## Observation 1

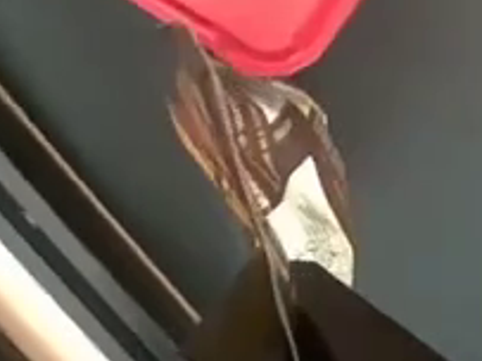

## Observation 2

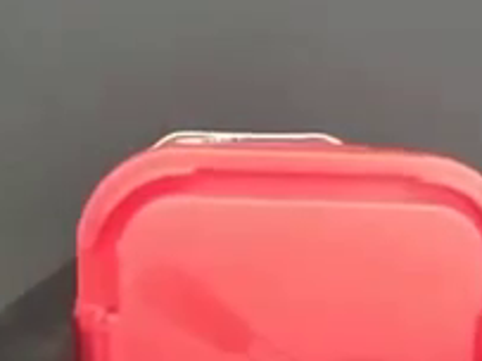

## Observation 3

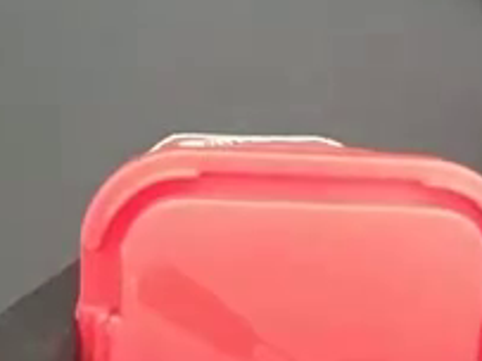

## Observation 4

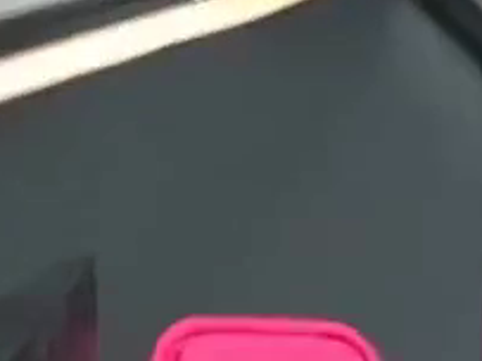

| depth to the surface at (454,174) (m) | 0.308 |
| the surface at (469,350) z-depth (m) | 0.264 |
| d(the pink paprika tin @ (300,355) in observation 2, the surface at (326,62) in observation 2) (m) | 0.099 |
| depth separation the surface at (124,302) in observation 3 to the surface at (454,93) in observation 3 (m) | 0.323 |
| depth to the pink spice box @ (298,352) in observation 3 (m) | 0.081 |
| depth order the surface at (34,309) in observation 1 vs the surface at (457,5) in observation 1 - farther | surface at (34,309) in observation 1 |
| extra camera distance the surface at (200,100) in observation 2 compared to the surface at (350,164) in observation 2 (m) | 0.087 |
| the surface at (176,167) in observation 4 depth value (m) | 0.271 |
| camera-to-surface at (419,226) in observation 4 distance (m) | 0.288 |
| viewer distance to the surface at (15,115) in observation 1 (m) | 0.215 |
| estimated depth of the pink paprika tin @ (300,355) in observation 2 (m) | 0.085 |
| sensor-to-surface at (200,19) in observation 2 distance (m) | 0.169 |
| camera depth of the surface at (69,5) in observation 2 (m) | 0.166 |
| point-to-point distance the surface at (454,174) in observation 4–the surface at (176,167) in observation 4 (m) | 0.113 |
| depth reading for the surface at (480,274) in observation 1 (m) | 0.220 |
